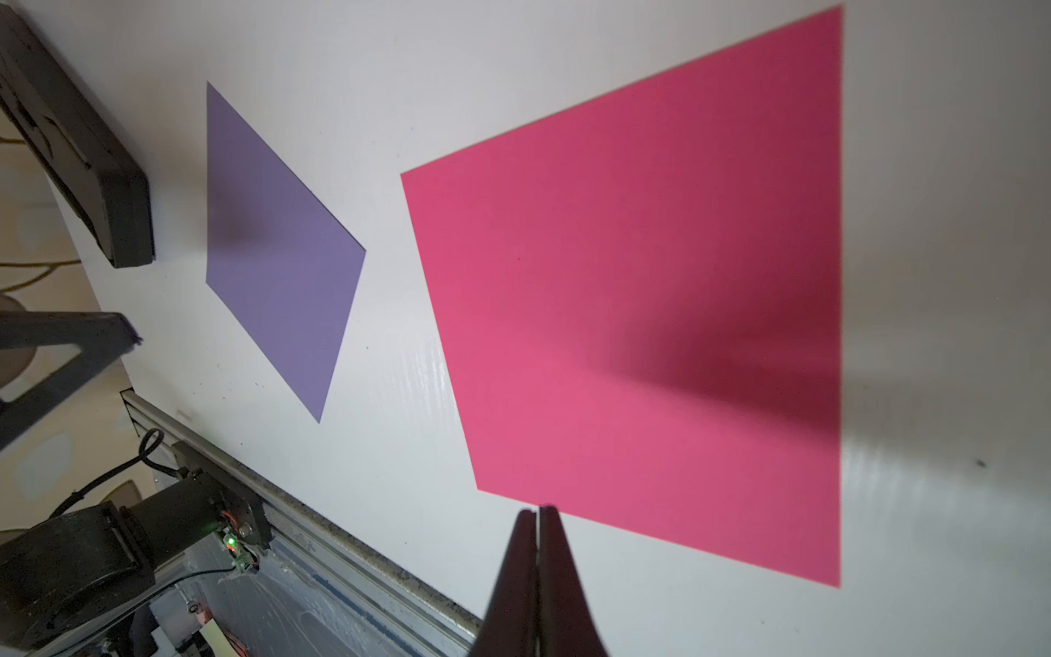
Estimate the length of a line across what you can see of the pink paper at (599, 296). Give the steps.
Physical size ≈ 14.1 cm
Edges: (430, 296), (840, 297)
Size in pixels = √((840 - 430)² + (297 - 296)²) = 410 px
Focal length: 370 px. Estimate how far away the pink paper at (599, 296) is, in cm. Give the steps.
Distance = focal length × physical size / size in pixels = 370 × 14.1 / 410 = 12.7 cm
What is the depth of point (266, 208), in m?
0.210
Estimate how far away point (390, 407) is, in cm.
20.5
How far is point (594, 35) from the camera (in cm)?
10.3
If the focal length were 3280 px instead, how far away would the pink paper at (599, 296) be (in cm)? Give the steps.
Distance = focal length × physical size / size in pixels = 3280 × 14.1 / 410 = 112.8 cm
